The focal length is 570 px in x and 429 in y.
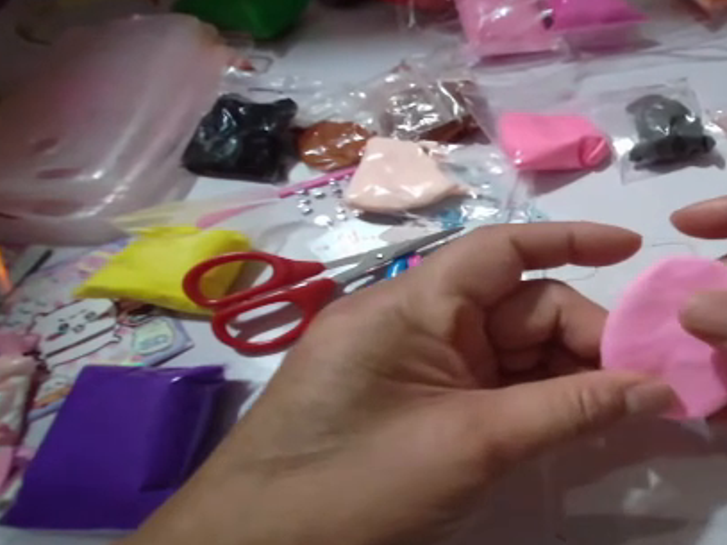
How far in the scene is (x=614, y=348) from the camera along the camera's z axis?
130 mm

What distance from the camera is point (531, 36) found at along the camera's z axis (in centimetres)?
31.1

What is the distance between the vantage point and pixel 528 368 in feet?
0.524

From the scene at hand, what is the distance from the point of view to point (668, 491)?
0.519ft

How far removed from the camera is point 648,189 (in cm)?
24.0

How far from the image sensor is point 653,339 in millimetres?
124

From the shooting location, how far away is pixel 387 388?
4.71 inches

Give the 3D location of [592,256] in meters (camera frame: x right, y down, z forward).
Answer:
(0.058, -0.006, 0.145)

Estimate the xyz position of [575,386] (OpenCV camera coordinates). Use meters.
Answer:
(0.045, 0.035, 0.123)

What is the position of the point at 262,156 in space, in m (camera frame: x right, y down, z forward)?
(-0.040, -0.071, 0.316)

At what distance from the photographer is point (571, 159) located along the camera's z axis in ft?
0.822

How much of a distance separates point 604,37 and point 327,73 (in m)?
0.160

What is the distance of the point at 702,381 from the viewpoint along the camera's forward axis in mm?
123
